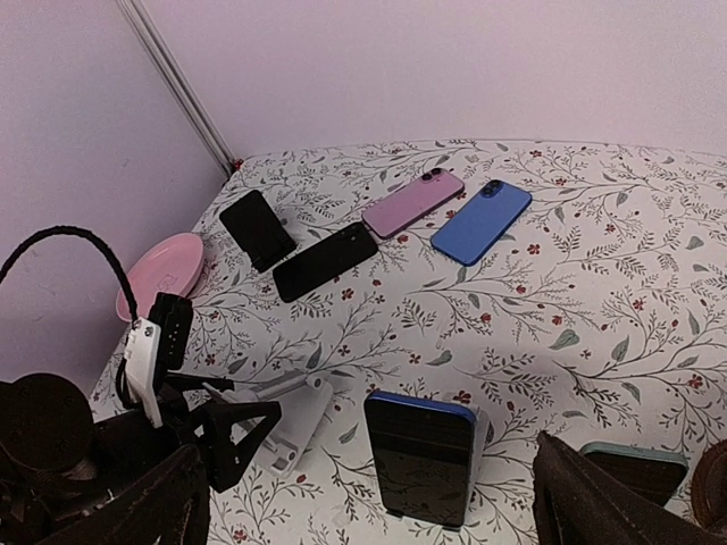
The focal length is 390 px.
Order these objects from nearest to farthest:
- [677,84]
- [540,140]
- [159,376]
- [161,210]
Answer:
1. [159,376]
2. [677,84]
3. [540,140]
4. [161,210]

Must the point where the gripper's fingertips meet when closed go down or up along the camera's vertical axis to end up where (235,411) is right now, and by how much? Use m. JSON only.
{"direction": "down", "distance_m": 0.052}

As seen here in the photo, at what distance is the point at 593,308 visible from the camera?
1.185ft

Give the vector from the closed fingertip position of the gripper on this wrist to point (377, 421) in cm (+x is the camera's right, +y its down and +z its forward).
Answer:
(0.7, 4.4, 14.1)

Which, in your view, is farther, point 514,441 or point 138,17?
point 138,17

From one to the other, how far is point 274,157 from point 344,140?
0.551 ft

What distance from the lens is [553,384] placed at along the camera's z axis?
330mm

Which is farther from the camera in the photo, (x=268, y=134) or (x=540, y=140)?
(x=268, y=134)

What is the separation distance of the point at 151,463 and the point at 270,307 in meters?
0.31

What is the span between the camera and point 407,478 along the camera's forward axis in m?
0.25

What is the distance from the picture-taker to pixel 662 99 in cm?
40.6

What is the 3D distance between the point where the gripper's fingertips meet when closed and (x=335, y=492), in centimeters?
28.9

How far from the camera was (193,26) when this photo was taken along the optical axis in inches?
22.70

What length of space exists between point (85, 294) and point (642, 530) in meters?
0.77

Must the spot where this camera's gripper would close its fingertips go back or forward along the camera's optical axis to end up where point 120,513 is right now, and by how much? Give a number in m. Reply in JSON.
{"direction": "back", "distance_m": 0.037}

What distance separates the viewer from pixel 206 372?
18.65 inches

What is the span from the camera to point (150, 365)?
230mm

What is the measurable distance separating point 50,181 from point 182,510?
0.67 metres

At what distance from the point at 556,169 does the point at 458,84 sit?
0.20 meters

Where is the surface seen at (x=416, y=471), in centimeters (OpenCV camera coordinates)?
(3.6, 14.0, 24.3)

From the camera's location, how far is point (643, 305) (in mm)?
339

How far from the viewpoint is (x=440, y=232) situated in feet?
1.61

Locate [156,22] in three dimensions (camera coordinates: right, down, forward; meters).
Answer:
(-0.413, -0.491, 0.579)

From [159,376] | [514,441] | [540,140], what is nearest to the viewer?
[159,376]

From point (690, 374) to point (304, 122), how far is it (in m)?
0.72

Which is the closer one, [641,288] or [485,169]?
[641,288]

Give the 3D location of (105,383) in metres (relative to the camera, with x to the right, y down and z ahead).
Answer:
(-0.430, 0.187, 0.522)
